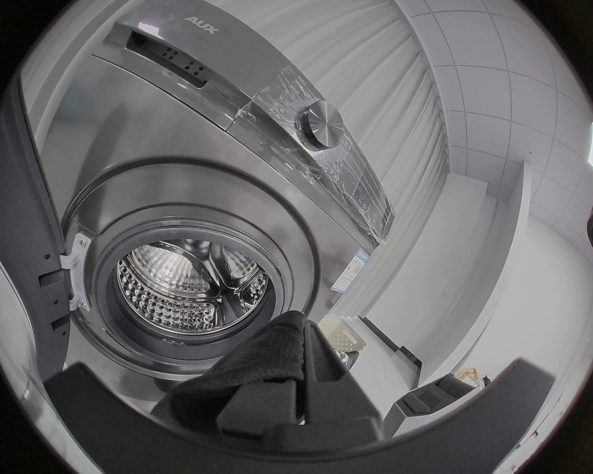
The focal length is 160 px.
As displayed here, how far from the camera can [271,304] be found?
11.63 inches

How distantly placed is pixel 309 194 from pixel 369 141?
971 millimetres

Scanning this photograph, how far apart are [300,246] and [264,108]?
0.630ft

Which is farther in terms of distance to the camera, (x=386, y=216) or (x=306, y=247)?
(x=386, y=216)

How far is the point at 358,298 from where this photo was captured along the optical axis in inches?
70.37

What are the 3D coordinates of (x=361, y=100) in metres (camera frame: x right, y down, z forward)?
(0.383, -0.795, 0.721)

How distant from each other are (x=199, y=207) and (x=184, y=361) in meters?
0.318

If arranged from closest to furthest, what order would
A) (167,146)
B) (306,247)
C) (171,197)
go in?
(167,146), (171,197), (306,247)

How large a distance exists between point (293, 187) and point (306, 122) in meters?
0.077

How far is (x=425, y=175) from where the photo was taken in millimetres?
1450

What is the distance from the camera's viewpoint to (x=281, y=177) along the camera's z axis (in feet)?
0.597

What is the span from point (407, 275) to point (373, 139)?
1.949 metres

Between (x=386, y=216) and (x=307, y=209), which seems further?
(x=386, y=216)

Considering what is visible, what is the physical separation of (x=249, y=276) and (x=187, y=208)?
0.481 metres

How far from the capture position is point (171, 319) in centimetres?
30.6

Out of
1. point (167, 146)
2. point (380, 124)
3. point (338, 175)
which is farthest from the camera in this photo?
point (380, 124)

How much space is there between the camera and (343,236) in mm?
279

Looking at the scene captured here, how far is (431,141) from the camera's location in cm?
128.0

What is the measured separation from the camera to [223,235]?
0.182 meters

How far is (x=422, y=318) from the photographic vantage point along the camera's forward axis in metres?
1.659

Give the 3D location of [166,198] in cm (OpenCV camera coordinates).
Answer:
(-13.9, -4.1, 14.2)

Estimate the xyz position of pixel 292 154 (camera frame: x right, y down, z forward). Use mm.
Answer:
(-5, -95, 174)

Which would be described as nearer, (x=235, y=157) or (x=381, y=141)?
(x=235, y=157)
